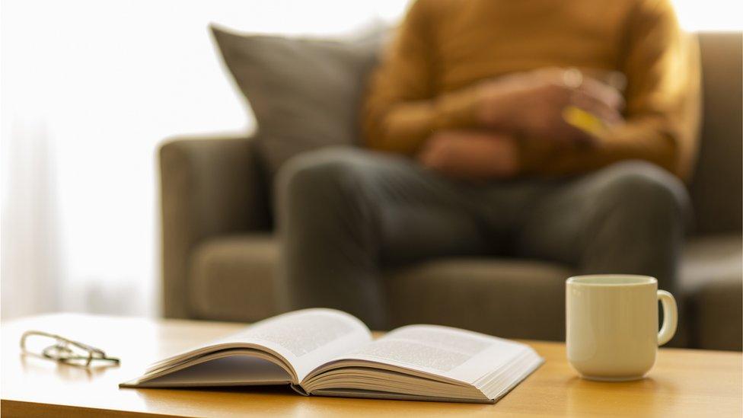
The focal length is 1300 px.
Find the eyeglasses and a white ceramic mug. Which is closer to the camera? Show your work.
Eyeglasses: pixel (62, 349), depth ≈ 109.6 cm
White ceramic mug: pixel (616, 325), depth ≈ 97.5 cm
Compare the depths: 97.5 < 109.6
Answer: white ceramic mug
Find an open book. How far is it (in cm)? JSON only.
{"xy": [352, 360], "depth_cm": 95.9}
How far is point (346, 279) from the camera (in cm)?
147.4
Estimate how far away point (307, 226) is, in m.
1.497
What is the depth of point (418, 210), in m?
1.635
